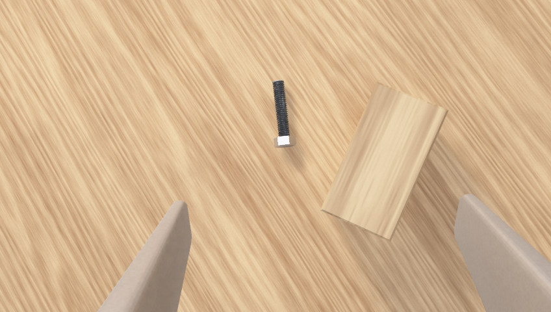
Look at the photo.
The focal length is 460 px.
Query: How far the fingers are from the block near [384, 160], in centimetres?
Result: 11.4 cm.
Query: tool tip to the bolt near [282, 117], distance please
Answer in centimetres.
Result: 16.7 cm.
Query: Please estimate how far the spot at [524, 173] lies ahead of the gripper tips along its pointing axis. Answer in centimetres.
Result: 13.2 cm.
